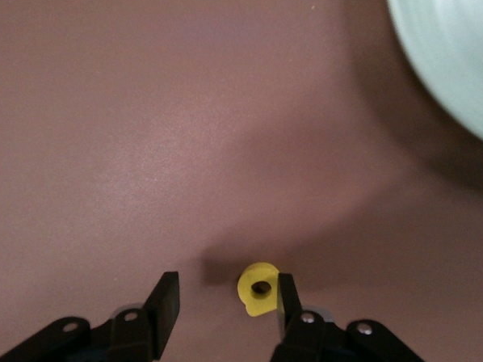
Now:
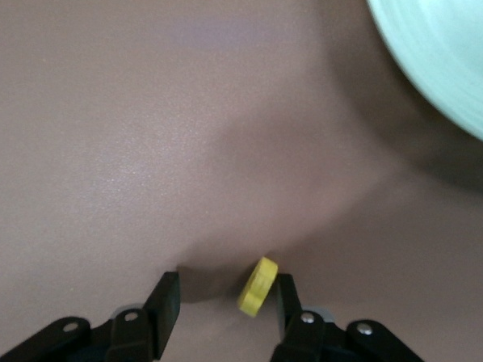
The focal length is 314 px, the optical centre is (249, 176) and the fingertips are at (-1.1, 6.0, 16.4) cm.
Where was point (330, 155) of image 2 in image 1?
[347, 156]
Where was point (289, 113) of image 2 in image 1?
[311, 116]
